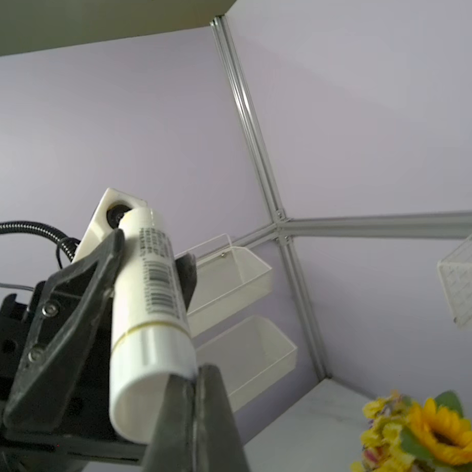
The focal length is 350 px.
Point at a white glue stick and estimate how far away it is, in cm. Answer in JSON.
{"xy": [153, 353], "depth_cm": 9.2}
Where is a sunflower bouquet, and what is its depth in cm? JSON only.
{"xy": [424, 451], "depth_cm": 34.1}
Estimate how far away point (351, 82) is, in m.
0.646
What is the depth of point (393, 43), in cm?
55.9
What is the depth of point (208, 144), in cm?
89.5
